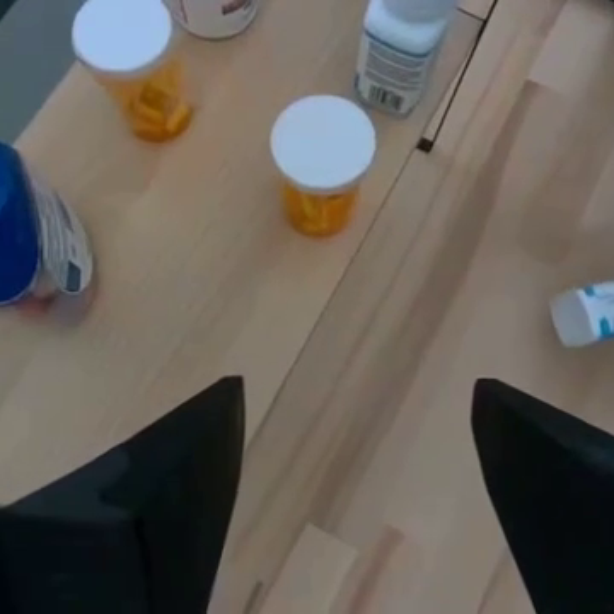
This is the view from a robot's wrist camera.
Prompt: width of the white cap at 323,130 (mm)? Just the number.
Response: 44

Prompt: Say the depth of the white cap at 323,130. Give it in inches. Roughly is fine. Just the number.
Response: 9

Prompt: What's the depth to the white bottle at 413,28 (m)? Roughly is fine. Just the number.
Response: 0.25

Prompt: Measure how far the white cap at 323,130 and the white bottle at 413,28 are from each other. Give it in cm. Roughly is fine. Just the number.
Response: 7

